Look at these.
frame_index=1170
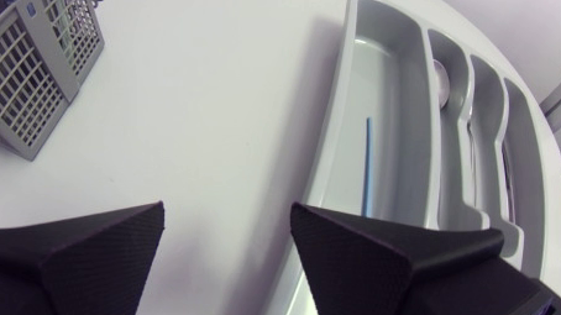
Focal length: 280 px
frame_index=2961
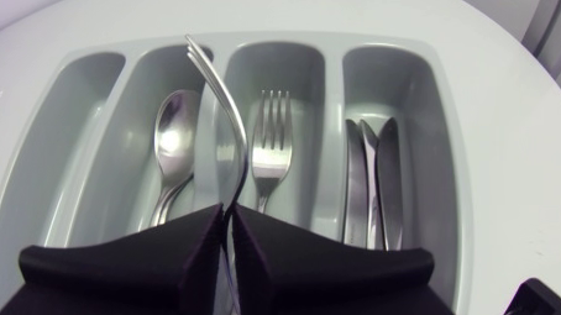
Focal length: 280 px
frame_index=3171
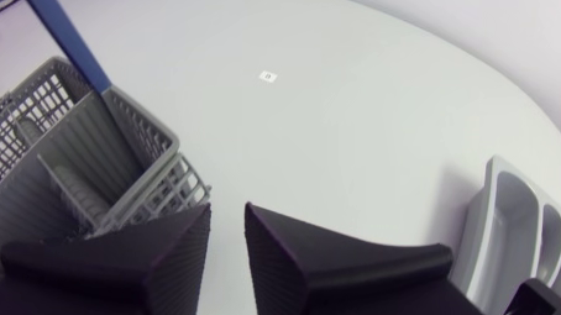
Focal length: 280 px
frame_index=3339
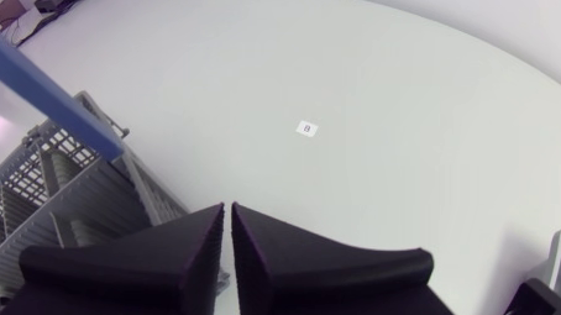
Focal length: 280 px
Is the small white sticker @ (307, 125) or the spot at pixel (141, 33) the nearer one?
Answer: the small white sticker @ (307, 125)
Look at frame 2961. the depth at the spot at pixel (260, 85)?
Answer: 17.8cm
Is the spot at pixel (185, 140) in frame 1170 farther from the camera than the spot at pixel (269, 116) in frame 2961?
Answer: yes
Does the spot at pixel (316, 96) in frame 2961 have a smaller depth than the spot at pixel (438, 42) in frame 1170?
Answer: yes
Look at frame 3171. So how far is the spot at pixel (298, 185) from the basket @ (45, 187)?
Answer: 20.4cm
